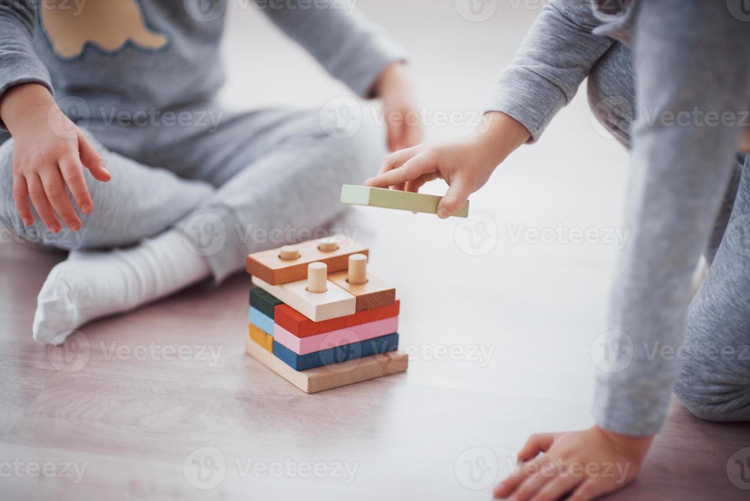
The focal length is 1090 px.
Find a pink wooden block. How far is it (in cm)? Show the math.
Pixel: (333, 336)
Edge pixels: (275, 340), (397, 327)
Span in pixels = √((397 - 275)² + (340 - 327)²) = 123 px
True span ≈ 11.2 cm
Distance from the camera = focal length · true span / span in pixels = 1090 · 11.2 / 123 = 99.3 cm
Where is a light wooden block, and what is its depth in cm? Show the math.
Pixel: (331, 371)
Edge pixels: (248, 353), (404, 369)
Span in pixels = √((404 - 248)² + (369 - 353)²) = 157 px
True span ≈ 14.5 cm
Distance from the camera = focal length · true span / span in pixels = 1090 · 14.5 / 157 = 100.7 cm
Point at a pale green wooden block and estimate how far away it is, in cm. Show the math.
Pixel: (394, 199)
Edge pixels: (341, 192), (467, 210)
Span in pixels = √((467 - 341)² + (210 - 192)²) = 127 px
True span ≈ 11.0 cm
Distance from the camera = focal length · true span / span in pixels = 1090 · 11.0 / 127 = 94.4 cm
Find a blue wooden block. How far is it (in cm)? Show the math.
Pixel: (335, 351)
Edge pixels: (277, 356), (397, 344)
Span in pixels = √((397 - 277)² + (356 - 344)²) = 121 px
True span ≈ 11.2 cm
Distance from the camera = focal length · true span / span in pixels = 1090 · 11.2 / 121 = 100.9 cm
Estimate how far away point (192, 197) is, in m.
1.23
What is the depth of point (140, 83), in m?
1.25
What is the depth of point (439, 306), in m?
1.16
